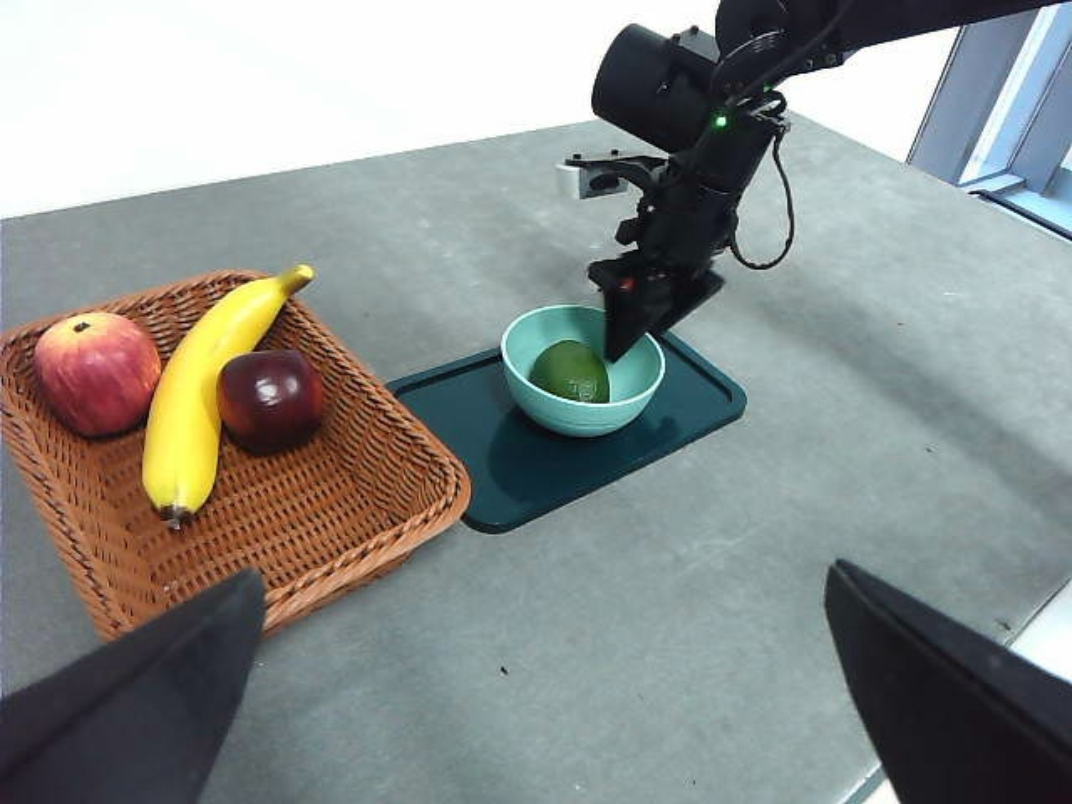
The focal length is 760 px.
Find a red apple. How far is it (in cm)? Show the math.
Pixel: (94, 371)
Edge pixels: (79, 316), (122, 432)
Size in the image = √((122 − 79)² + (432 − 316)²) = 124 px
True size ≈ 7.7 cm
Distance = focal length × true size ÷ size in the image = 760 × 7.7 ÷ 124 = 47.2 cm
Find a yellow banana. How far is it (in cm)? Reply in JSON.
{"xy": [206, 397], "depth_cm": 48.8}
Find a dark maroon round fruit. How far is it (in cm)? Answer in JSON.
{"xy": [270, 401], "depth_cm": 47.4}
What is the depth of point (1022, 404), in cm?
67.2
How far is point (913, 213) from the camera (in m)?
0.953
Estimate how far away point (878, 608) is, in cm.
10.3
